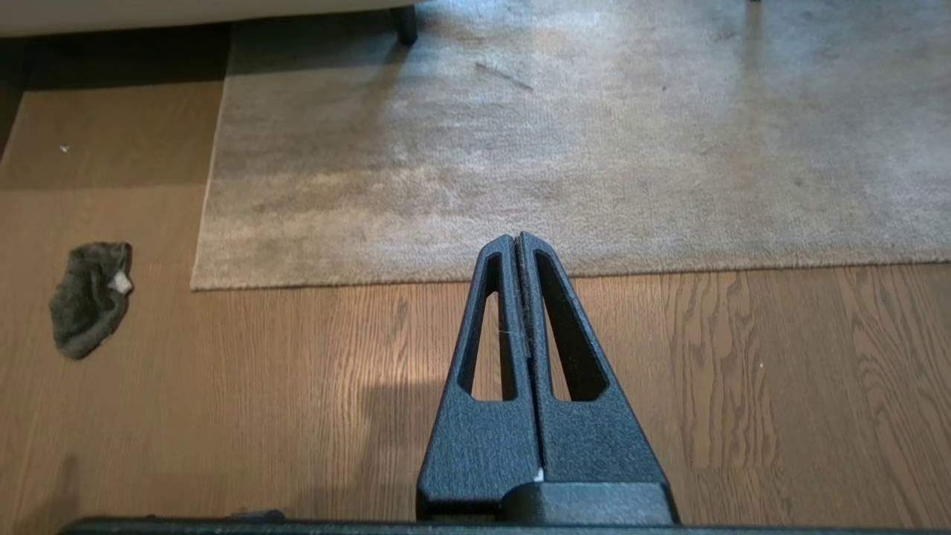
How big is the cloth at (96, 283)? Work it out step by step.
True size ≈ 19.0 cm
Edge pixels: (68, 357), (113, 242)
Apparent size = √((113 − 68)² + (357 − 242)²) = 123 px
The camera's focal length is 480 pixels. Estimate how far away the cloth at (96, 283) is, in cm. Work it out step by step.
Depth = focal length × true size / apparent size = 480 × 19.0 / 123 = 74.1 cm
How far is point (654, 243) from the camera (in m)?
0.718
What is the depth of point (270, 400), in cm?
70.1
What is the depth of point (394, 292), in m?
0.734
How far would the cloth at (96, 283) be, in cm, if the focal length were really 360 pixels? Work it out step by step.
Depth = focal length × true size / apparent size = 360 × 19.0 / 123 = 55.6 cm
